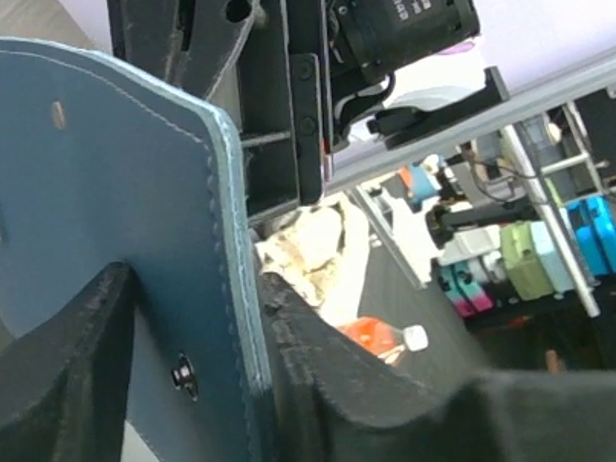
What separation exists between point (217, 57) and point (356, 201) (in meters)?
1.330

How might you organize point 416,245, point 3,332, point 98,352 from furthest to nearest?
point 416,245
point 3,332
point 98,352

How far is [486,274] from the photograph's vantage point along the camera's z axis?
4.988 m

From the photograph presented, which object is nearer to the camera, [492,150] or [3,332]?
[3,332]

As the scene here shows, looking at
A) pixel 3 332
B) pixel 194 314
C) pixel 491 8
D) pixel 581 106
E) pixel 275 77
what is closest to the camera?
pixel 194 314

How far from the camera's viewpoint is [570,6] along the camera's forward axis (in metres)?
0.785

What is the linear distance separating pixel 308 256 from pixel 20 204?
86.7 cm

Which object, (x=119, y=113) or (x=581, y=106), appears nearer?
(x=119, y=113)

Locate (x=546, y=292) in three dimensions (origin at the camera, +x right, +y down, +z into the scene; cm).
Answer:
(162.2, 42.0, 493.7)

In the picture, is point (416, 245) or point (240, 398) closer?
point (240, 398)

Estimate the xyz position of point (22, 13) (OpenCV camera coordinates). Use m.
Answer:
(-0.331, -0.253, 0.712)

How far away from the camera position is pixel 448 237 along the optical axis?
5.251ft

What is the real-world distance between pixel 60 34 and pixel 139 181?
28.97 inches

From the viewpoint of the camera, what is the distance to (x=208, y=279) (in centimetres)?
10.6

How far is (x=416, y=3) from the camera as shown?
10.89 inches

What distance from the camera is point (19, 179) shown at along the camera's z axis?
0.160 meters

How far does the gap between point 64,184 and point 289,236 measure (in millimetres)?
873

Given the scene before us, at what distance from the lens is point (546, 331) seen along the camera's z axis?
5331 millimetres

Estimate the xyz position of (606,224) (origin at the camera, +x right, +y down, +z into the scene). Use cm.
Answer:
(198.6, -5.8, 484.7)

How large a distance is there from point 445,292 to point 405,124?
4.687 metres

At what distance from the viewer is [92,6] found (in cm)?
80.0

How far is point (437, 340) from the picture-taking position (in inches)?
183.44

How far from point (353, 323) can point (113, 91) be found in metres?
0.829
